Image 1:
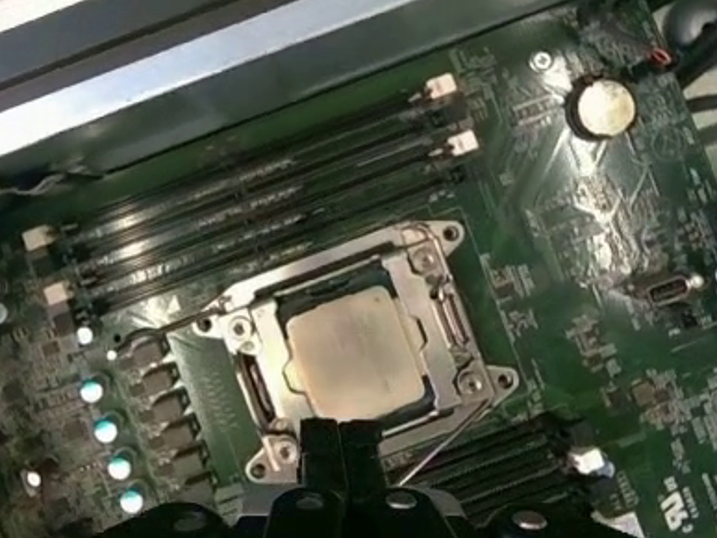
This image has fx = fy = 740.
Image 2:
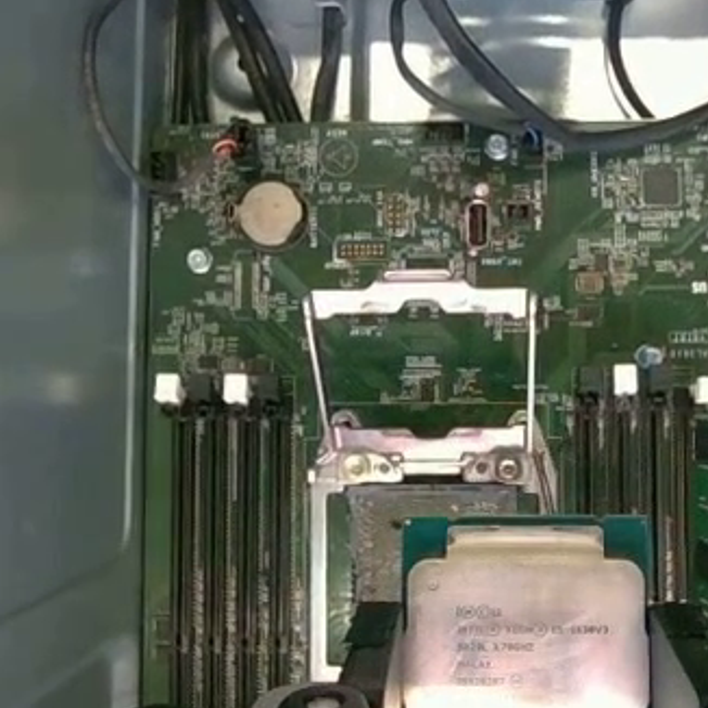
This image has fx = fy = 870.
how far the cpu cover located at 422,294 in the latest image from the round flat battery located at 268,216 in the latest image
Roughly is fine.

72 mm.

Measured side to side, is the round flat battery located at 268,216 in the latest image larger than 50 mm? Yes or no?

No.

